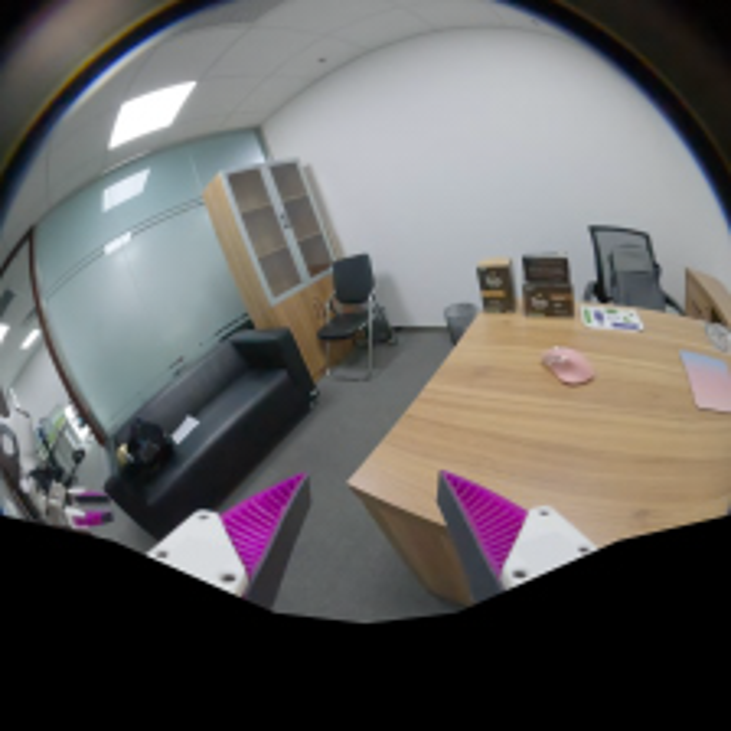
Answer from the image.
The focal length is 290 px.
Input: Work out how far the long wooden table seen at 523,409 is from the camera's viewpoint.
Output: The long wooden table seen at 523,409 sits about 43.9 cm away.
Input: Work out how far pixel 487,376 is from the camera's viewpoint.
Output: Pixel 487,376 sits about 55.2 cm away.
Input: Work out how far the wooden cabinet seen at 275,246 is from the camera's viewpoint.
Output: The wooden cabinet seen at 275,246 sits about 208.6 cm away.
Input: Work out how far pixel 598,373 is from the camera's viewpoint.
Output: Pixel 598,373 sits about 42.5 cm away.
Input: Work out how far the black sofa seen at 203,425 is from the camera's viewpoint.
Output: The black sofa seen at 203,425 sits about 162.3 cm away.
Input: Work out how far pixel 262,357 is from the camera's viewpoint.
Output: Pixel 262,357 sits about 198.1 cm away.
